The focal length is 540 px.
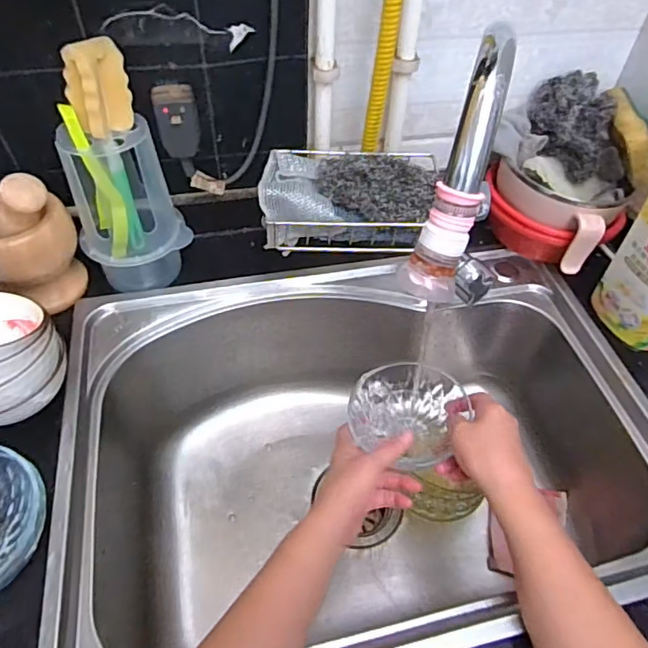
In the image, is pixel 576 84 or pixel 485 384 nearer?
pixel 576 84

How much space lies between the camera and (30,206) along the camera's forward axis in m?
0.504

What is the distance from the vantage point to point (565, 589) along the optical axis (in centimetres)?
38.6

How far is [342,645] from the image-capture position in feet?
1.403

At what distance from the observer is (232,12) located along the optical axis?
52.2 centimetres

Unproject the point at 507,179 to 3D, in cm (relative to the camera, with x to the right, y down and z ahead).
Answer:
(23.0, -18.2, 65.9)

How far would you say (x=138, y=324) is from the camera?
612mm

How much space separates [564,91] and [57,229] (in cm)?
59.6

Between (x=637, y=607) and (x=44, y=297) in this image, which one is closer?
(x=637, y=607)

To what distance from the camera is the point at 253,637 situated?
0.368 meters

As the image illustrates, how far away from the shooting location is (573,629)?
1.229 feet

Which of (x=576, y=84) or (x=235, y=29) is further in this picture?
(x=576, y=84)

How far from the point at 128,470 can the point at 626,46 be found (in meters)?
0.780

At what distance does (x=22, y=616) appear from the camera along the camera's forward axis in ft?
1.370

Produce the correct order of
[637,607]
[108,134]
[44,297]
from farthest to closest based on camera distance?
1. [44,297]
2. [108,134]
3. [637,607]

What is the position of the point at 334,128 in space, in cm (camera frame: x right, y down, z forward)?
(1.4, -24.3, 65.7)

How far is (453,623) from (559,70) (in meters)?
0.616

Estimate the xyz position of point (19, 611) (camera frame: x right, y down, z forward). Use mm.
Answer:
(-230, 217, 420)

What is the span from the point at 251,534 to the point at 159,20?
1.851 feet

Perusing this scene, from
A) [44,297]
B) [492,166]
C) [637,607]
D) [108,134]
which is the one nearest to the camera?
[637,607]

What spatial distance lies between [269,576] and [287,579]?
0.54 inches

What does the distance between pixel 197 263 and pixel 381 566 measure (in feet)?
1.401

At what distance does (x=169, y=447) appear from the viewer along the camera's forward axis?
0.685 metres
